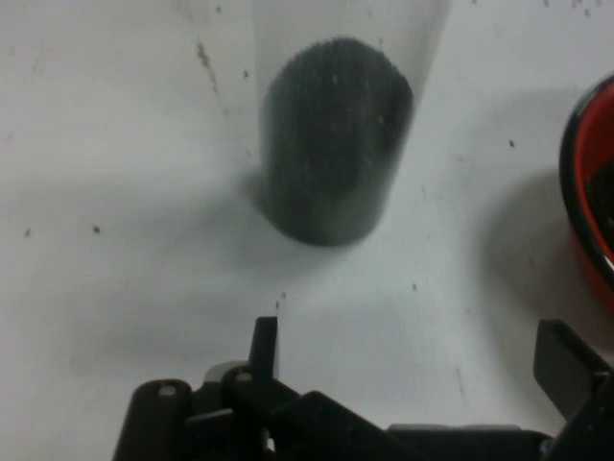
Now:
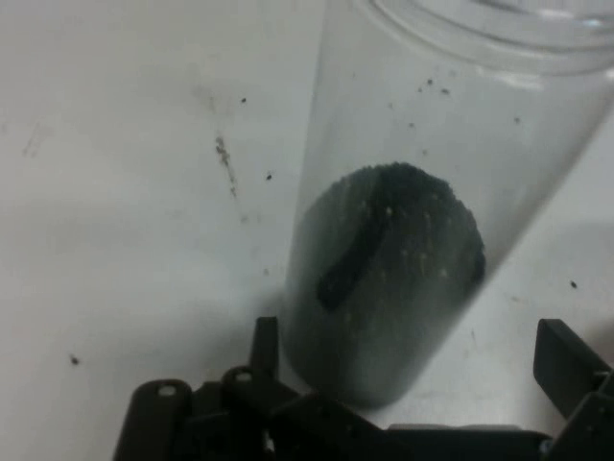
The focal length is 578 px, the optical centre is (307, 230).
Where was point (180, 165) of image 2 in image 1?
[167, 70]
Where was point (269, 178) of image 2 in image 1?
[245, 75]
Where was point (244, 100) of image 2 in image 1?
[218, 8]
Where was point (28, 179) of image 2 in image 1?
[37, 91]
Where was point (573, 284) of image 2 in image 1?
[511, 144]
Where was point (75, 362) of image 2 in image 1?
[97, 231]
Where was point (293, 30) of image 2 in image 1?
out of view
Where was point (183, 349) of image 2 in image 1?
[184, 216]
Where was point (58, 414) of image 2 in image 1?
[89, 270]
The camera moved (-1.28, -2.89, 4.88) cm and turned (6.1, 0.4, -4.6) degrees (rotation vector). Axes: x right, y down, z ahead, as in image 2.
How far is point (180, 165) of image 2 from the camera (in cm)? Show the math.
In image 1: (167, 70)
Lens distortion: small
Corrected for the turn = (167, 70) rotated by (-6.1, -0.4, 4.6) degrees = (177, 124)
Parallax in y = 124 − 165 = -41 px
Pixels from centre = 124 − 230 = -106 px
Depth = (focal length × move down − pixels from centre × move ahead) / parallax = (578 × (-2.89) − (-106) × 4.88) / (-41) = (-1670.42 − (-517.28)) / (-41) = -1153.14 / (-41) = 28.1 cm
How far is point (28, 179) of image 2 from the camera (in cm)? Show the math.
In image 1: (37, 91)
Lens distortion: small
Corrected for the turn = (37, 91) rotated by (-6.1, -0.4, 4.6) degrees = (47, 134)
Parallax in y = 134 − 179 = -45 px
Pixels from centre = 134 − 230 = -96 px
Depth = (focal length × move down − pixels from centre × move ahead) / parallax = (578 × (-2.89) − (-96) × 4.88) / (-45) = (-1670.42 − (-468.48)) / (-45) = -1201.94 / (-45) = 26.7 cm
